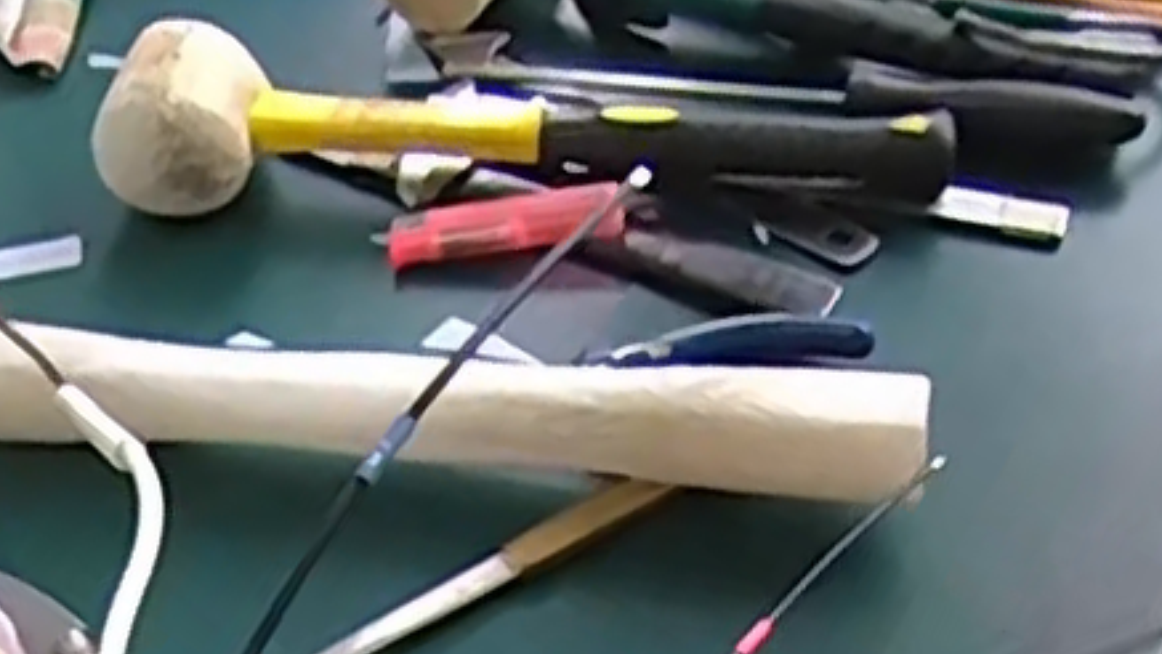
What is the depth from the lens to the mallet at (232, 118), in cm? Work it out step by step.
Edge pixels: (95, 118), (951, 118)
Actual size across the line of sight: about 29.4 cm
Size in the image = 951 - 95 = 856 px
Focal length: about 1550 px
Distance from the camera = focal length * actual size / size in the image = 1550 * 29.4 / 856 = 53.2 cm
